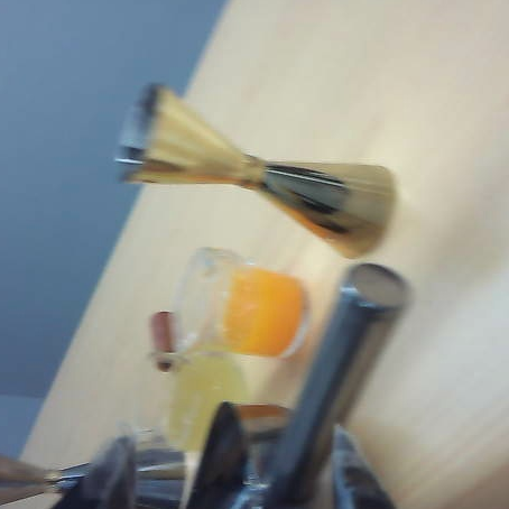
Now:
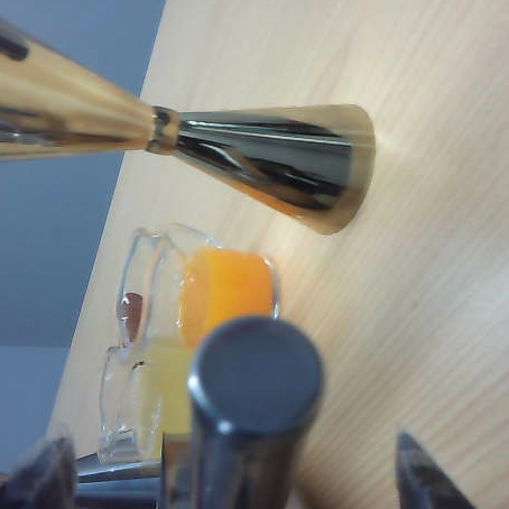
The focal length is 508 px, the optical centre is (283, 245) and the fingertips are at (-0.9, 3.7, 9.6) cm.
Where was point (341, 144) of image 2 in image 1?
[370, 191]
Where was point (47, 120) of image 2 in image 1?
[184, 162]
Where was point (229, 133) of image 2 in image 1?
[295, 177]
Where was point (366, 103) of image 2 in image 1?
[390, 165]
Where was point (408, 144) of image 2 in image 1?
[422, 194]
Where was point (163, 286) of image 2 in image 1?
[213, 299]
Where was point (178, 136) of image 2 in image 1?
[261, 176]
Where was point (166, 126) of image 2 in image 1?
[251, 168]
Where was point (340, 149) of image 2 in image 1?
[370, 195]
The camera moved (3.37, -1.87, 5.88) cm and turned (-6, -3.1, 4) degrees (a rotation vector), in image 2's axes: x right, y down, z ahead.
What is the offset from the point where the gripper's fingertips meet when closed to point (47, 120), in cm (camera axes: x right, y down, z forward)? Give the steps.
Same point in image 1: (184, 162)
Lens distortion: small
Without the rotation = (184, 162) rotated by (6, 3.1, -4) degrees = (203, 114)
Shift in x = 203 - 47 = 156 px
Pixels from centre = 203 - 283 = -80 px
Depth = (focal length * move right - pixels from centre * move ahead) / shift = (508 * 3.37 - (-80) * 5.88) / 156 = (1711.96 - (-470.4)) / 156 = 2182.36 / 156 = 14.0 cm
Right of the camera = (x - centre x) * depth / focal length = (47 - 283) * 14.0 / 508 = -6.5 cm
Down from the camera = (y - centre y) * depth / focal length = (120 - 245) * 14.0 / 508 = -3.4 cm
Offset = (right, down, depth) - fingertips = (-6.5, -3.4, 14.0) - (-0.9, 3.7, 9.6) = (-5.6, -7.1, 4.4) cm
Is that point where the fingertips would close? no
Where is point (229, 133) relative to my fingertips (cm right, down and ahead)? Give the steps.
Same point in image 1: (295, 177)
Lens distortion: small
Without the rotation = (295, 177) rotated by (6, 3.1, -4) degrees = (316, 120)
Shift in x = 316 - 229 = 87 px
Pixels from centre = 316 - 283 = 33 px
Depth = (focal length * move right - pixels from centre * move ahead) / shift = (508 * 3.37 - 33 * 5.88) / 87 = (1711.96 - 194.04) / 87 = 1517.92 / 87 = 17.4 cm
Right of the camera = (x - centre x) * depth / focal length = (229 - 283) * 17.4 / 508 = -1.8 cm
Down from the camera = (y - centre y) * depth / focal length = (133 - 245) * 17.4 / 508 = -3.8 cm
Offset = (right, down, depth) - fingertips = (-1.8, -3.8, 17.4) - (-0.9, 3.7, 9.6) = (-0.9, -7.5, 7.8) cm
Is that point where the fingertips would close? no
